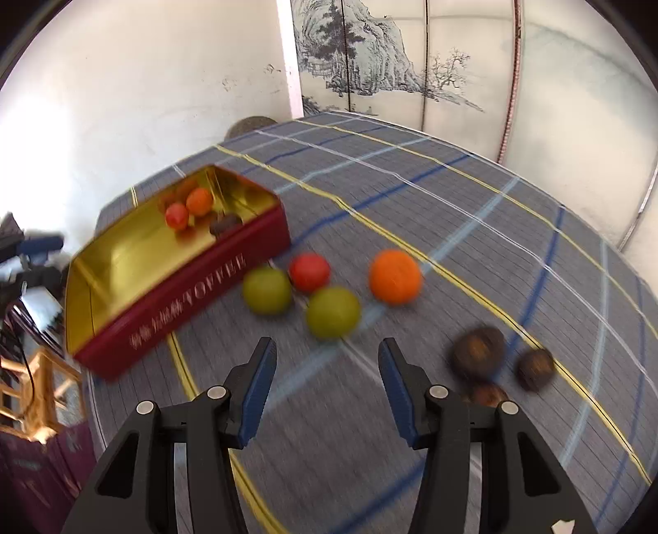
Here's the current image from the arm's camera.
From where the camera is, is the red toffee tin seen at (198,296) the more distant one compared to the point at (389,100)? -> no
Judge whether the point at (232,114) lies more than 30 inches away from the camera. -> yes
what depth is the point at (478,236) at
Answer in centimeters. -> 23.5
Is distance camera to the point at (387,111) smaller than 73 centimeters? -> no
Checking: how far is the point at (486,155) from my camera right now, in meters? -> 0.653
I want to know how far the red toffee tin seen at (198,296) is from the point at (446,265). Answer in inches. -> 8.4
